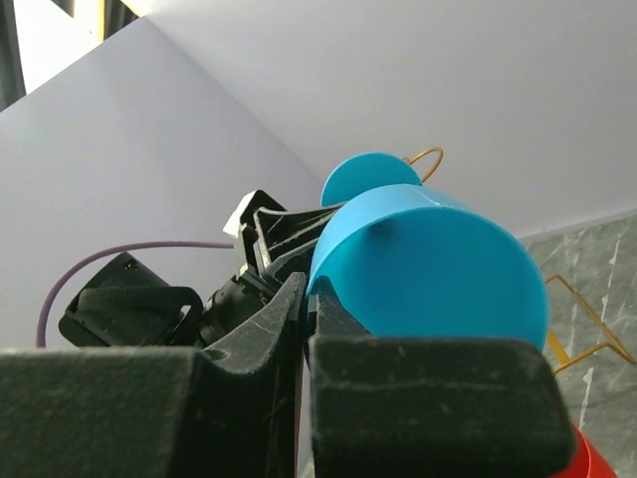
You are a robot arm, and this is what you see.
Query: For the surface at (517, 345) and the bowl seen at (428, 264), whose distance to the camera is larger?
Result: The bowl seen at (428, 264)
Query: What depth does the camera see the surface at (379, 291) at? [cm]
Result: 18.4 cm
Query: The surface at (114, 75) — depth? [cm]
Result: 81.2 cm
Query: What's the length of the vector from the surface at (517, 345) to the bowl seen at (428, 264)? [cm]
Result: 14.6 cm
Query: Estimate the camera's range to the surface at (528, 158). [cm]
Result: 66.4 cm
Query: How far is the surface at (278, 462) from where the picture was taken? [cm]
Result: 7.5 cm
